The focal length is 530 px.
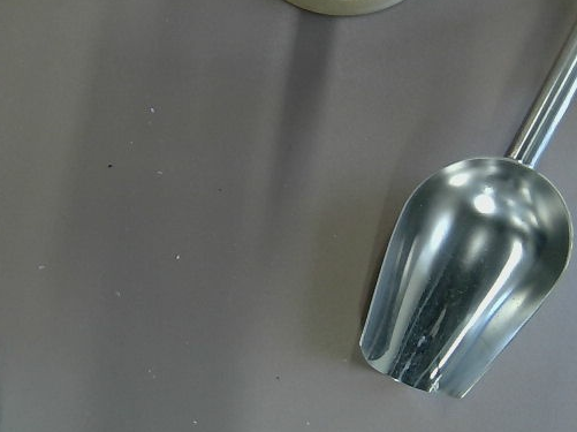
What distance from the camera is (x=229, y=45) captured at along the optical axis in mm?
342

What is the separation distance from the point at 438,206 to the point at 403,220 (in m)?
0.022

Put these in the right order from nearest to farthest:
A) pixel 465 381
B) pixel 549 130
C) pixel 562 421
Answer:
pixel 549 130, pixel 465 381, pixel 562 421

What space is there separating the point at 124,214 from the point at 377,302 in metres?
0.166

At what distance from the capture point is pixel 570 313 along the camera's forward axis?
33.7cm

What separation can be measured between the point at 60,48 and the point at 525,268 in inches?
12.38

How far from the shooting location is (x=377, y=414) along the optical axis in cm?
33.4

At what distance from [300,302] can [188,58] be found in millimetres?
171

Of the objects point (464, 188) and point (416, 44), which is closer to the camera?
point (464, 188)

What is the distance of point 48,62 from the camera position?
0.340 metres

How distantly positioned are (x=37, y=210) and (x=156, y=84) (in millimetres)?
108

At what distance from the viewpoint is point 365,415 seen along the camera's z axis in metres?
0.334

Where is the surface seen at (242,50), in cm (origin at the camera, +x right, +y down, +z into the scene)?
(-2.9, -10.6, 34.2)

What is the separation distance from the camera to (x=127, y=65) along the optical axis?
34.1 centimetres

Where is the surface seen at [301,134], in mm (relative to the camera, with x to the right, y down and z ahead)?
(8, -52, 340)

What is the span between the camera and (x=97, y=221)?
33.7 cm

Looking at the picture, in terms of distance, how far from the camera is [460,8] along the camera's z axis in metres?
0.345

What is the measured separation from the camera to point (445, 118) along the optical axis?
13.46 inches

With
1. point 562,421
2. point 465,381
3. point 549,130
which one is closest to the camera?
point 549,130

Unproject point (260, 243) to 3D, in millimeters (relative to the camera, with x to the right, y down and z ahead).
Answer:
(-17, 18, 337)

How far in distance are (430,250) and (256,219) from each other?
0.357 feet

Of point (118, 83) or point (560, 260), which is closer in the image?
point (560, 260)
